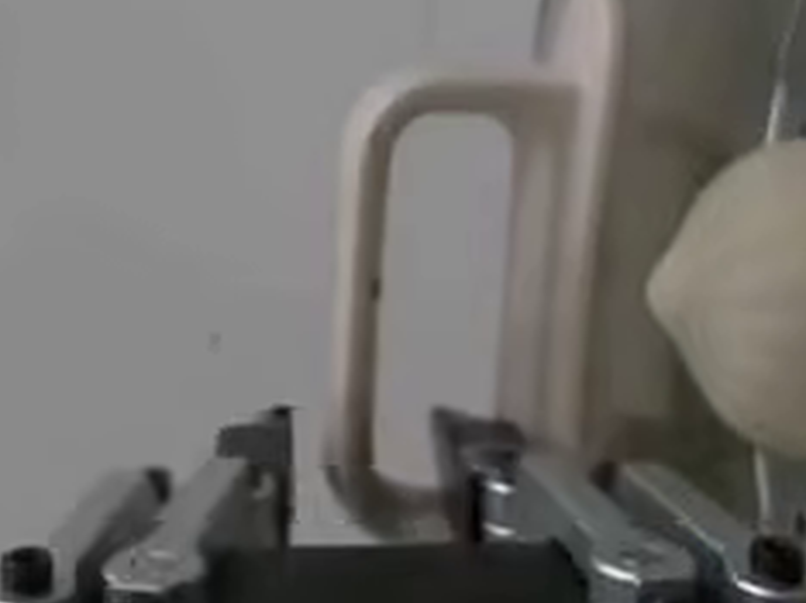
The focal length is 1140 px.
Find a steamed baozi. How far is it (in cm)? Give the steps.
Pixel: (790, 287)
Edge pixels: (788, 142), (788, 453)
Size in pixels = 453 − 142 = 311 px
True size ≈ 7.2 cm
Depth = focal length × true size ÷ size in pixels = 1140 × 7.2 ÷ 311 = 26.4 cm
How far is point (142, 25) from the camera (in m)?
0.52
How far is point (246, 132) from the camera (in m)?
0.52
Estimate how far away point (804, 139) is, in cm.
29.0
